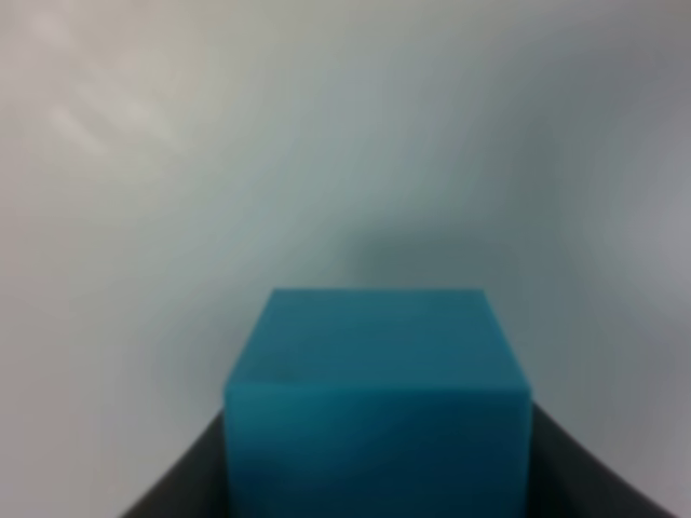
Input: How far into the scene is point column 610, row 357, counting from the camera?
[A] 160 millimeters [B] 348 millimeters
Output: [A] 160 millimeters
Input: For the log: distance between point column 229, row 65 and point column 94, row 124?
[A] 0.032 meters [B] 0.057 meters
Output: [A] 0.032 meters
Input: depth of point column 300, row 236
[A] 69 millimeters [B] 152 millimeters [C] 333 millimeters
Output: [B] 152 millimeters
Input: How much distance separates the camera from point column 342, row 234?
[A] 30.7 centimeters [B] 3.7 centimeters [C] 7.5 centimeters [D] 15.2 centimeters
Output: [D] 15.2 centimeters
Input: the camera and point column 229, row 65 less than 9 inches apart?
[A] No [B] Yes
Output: [B] Yes
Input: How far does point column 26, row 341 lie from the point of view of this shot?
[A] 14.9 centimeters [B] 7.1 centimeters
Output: [A] 14.9 centimeters
